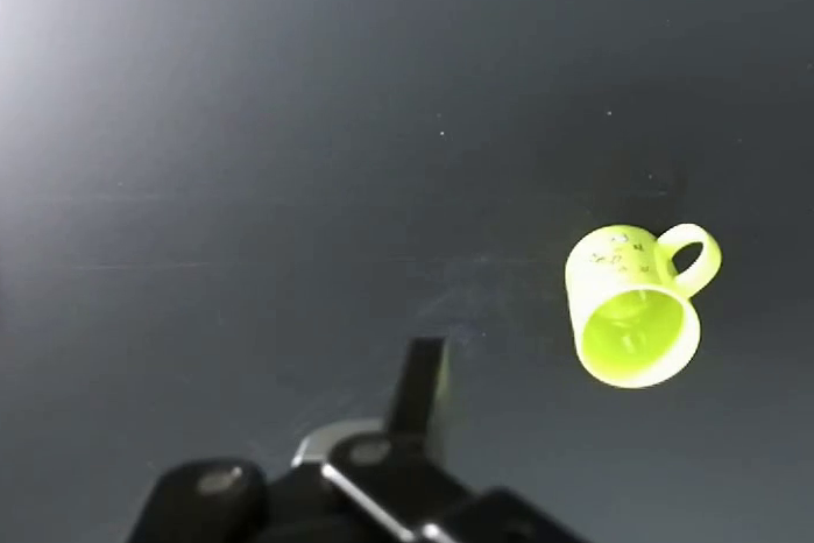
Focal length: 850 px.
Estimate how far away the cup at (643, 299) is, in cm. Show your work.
Actual size: about 12.2 cm
Edges: (642, 227), (645, 386)
Apparent size = sqrt((645 - 642)^2 + (386 - 227)^2) = 159 px
Depth = focal length * actual size / apparent size = 850 * 12.2 / 159 = 65.2 cm
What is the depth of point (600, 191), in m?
0.654
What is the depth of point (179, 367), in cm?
71.9
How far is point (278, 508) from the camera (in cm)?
11.2
